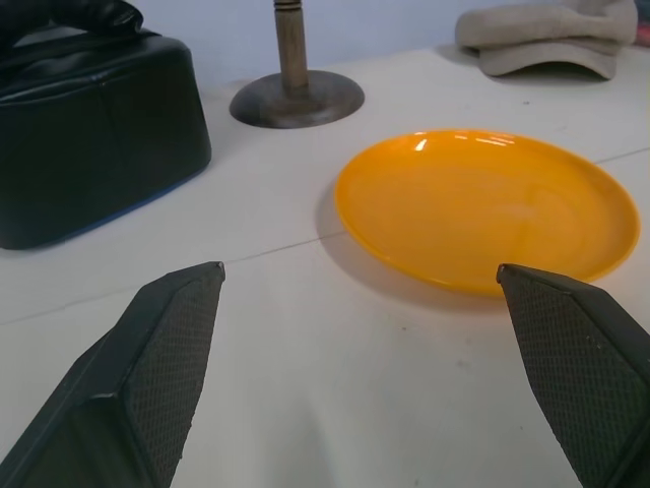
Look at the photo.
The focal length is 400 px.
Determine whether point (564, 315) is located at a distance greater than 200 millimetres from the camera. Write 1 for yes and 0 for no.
0
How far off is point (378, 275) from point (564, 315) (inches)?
7.1
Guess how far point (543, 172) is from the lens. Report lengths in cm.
32.3
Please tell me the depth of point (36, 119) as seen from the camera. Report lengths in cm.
26.5
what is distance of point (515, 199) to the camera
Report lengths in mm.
304
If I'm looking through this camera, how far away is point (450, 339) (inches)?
8.4
